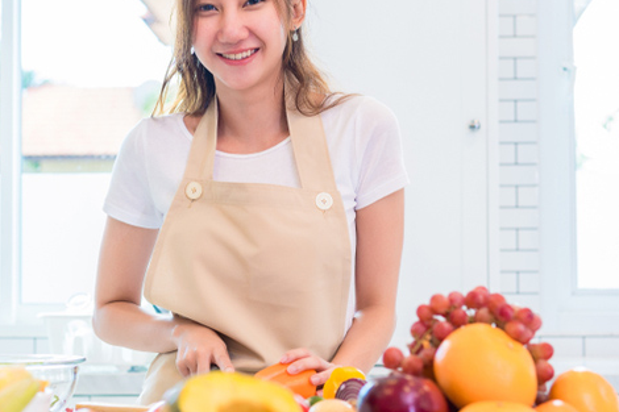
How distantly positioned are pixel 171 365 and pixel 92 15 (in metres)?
2.15

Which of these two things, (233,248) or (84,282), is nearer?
(233,248)

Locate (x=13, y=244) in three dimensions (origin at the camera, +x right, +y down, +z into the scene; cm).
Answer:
(-101, 13, 333)

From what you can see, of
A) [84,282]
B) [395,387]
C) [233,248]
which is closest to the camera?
[395,387]

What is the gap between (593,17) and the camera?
10.8ft

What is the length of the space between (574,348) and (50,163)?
1.88 m

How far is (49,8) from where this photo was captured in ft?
11.1

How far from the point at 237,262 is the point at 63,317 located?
135cm

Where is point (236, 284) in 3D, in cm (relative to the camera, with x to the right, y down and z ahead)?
(-11, 12, 153)

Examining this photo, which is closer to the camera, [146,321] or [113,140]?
[146,321]

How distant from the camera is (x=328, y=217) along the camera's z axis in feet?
5.12

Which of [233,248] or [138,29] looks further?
[138,29]

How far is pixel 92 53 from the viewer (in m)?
3.39

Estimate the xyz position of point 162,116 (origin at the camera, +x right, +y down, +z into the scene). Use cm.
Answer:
(-25, -15, 167)

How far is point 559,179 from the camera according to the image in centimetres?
323

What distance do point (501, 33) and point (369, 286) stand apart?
1.77m

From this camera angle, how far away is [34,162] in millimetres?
3398

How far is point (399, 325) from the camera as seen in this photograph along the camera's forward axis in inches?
106

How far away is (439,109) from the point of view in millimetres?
2680

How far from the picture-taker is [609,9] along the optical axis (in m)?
3.29

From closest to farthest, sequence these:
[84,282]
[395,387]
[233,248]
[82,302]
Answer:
[395,387], [233,248], [82,302], [84,282]

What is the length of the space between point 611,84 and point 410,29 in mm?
947

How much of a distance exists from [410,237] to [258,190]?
1.21 meters
